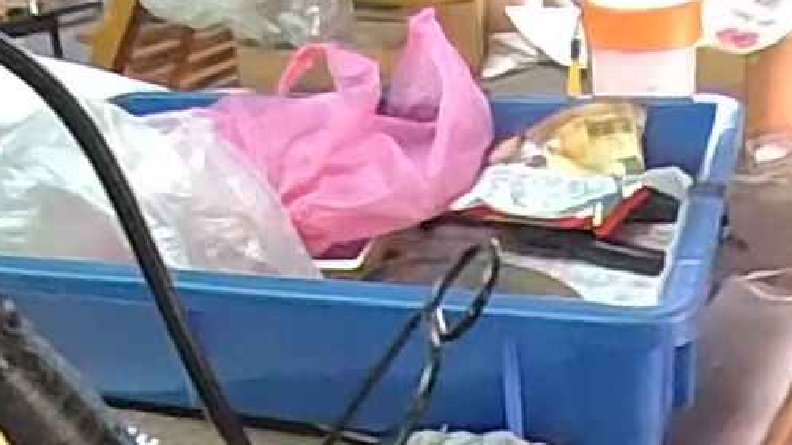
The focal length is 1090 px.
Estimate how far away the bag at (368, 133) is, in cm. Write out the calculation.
Edge pixels: (273, 189), (469, 68)
True size ~ 13.9 cm
Size in pixels = sqrt((469 - 273)**2 + (189 - 68)**2) = 230 px
Depth = focal length * true size / size in pixels = 1090 * 13.9 / 230 = 65.9 cm
